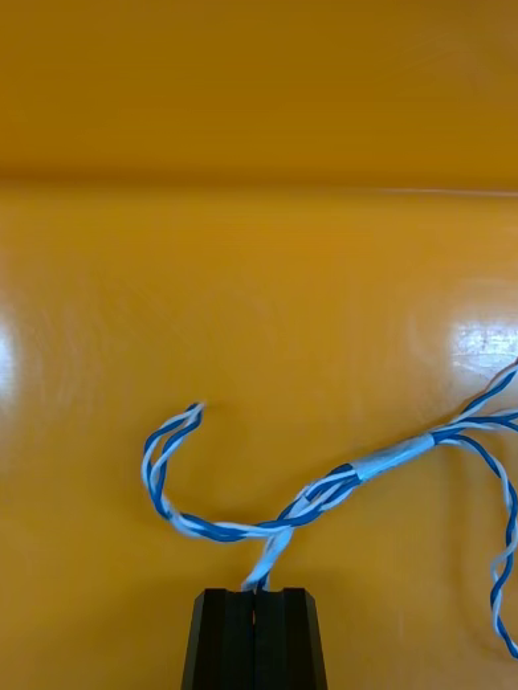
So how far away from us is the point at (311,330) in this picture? Approx. 12.1 cm
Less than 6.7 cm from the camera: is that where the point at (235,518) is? No
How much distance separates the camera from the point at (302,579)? Approx. 11.5 cm
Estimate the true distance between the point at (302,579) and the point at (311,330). Approx. 5.6 cm
